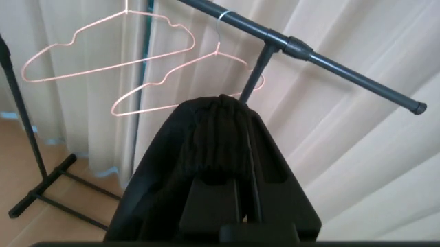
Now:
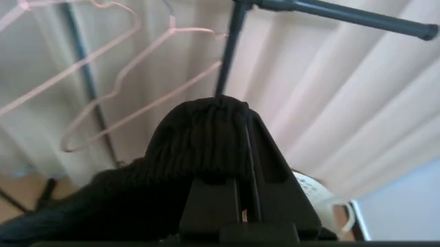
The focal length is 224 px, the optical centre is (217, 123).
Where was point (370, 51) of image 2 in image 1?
[382, 121]
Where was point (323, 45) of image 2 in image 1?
[339, 104]
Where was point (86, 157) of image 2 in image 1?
[109, 145]
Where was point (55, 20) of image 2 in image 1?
[135, 27]
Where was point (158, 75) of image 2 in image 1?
[195, 90]
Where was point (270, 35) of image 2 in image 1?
[295, 83]
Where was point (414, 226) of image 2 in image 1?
out of view
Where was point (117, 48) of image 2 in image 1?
[171, 59]
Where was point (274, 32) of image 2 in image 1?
[299, 82]
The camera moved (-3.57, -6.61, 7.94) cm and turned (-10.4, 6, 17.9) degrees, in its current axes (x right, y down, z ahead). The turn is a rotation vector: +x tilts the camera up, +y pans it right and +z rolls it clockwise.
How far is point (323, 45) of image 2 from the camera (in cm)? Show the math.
In image 1: (339, 104)
Lens distortion: small
Without the rotation = (339, 104) rotated by (10.4, -6, -17.9) degrees = (297, 31)
Disparity in x = 297 − 323 = -26 px
Pixels from centre = 297 − 217 = 80 px
Depth = (focal length × move right − pixels from centre × move ahead) ÷ disparity = (224 × (-3.57) − 80 × 7.94) ÷ (-26) = (-799.68 − 635.2) ÷ (-26) = -1434.88 ÷ (-26) = 55.2 cm
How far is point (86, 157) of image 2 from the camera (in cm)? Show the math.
In image 1: (109, 145)
Lens distortion: small
Without the rotation = (109, 145) rotated by (10.4, -6, -17.9) degrees = (87, 142)
Disparity in y = 142 − 157 = -15 px
Pixels from centre = 142 − 123 = 19 px
Depth = (focal length × move down − pixels from centre × move ahead) ÷ disparity = (224 × (-6.61) − 19 × 7.94) ÷ (-15) = (-1480.64 − 150.86) ÷ (-15) = -1631.5 ÷ (-15) = 108.8 cm
